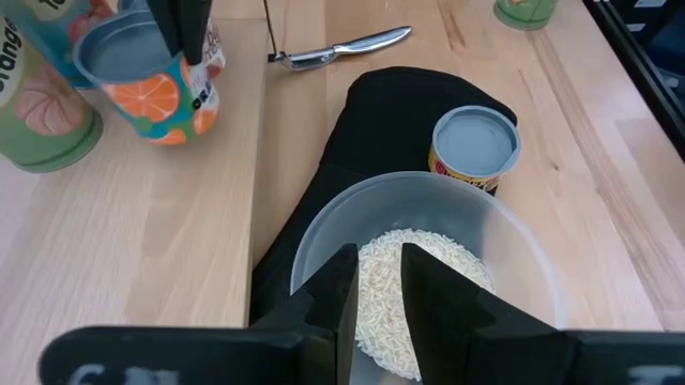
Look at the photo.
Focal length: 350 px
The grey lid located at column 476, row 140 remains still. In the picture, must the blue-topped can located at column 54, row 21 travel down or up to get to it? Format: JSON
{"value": "down"}

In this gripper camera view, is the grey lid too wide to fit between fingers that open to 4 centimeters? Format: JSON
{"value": true}

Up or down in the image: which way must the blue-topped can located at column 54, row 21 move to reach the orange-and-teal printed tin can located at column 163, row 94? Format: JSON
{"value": "down"}

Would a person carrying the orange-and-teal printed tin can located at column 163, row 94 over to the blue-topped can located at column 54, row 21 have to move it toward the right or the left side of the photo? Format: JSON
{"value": "left"}

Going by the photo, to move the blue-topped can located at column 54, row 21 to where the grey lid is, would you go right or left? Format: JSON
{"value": "right"}

